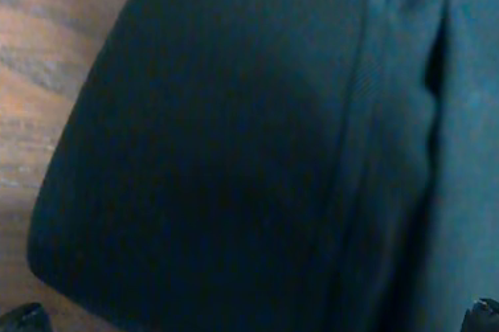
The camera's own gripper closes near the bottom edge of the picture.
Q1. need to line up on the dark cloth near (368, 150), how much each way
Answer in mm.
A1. Right 33 millimetres; up 23 millimetres.

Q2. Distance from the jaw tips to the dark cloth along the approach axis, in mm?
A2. 46 millimetres.

